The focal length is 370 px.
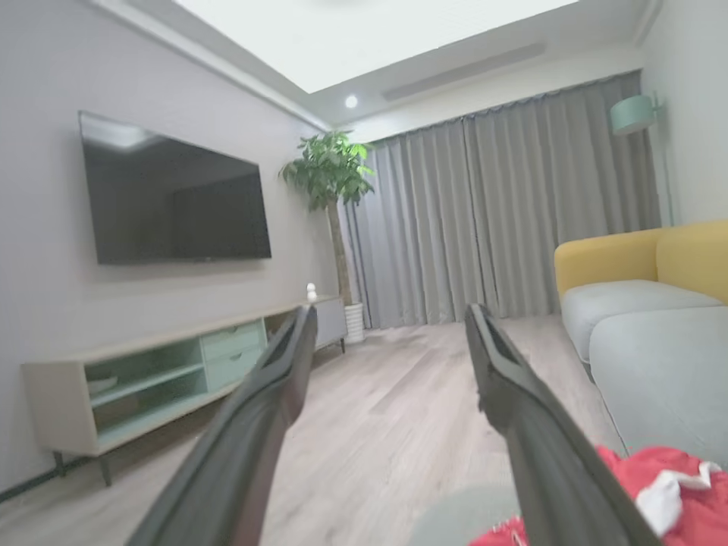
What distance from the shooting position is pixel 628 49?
311.3cm

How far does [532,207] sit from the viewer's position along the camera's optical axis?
11.624 feet

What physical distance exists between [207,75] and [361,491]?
9.285 ft

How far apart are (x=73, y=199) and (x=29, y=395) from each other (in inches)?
35.54

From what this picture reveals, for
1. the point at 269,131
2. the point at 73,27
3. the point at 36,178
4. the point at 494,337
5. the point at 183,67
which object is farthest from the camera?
the point at 269,131

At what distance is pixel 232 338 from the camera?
81.98 inches

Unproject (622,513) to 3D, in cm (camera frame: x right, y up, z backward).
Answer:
(3.6, -3.4, -4.7)

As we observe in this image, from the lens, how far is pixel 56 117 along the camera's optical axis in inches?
71.33

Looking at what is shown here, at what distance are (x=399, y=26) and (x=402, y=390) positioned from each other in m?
2.681

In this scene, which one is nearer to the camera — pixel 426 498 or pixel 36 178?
pixel 426 498

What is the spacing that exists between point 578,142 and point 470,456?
3284 millimetres

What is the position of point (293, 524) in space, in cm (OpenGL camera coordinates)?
(-20.4, -73.2, -104.3)

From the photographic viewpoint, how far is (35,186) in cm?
169.3

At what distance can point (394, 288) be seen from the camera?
4155mm

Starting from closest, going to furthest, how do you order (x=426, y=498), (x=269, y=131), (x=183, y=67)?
(x=426, y=498)
(x=183, y=67)
(x=269, y=131)

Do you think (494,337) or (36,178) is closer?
(494,337)

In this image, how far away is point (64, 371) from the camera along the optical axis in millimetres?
1435

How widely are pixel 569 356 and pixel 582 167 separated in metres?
2.131

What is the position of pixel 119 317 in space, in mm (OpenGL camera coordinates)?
(-1239, -228, -1930)

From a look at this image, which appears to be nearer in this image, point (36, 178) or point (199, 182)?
point (36, 178)

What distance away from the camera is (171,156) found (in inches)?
88.52

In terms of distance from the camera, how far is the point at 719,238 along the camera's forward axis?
1509 millimetres

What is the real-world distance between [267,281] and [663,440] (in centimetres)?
266.4
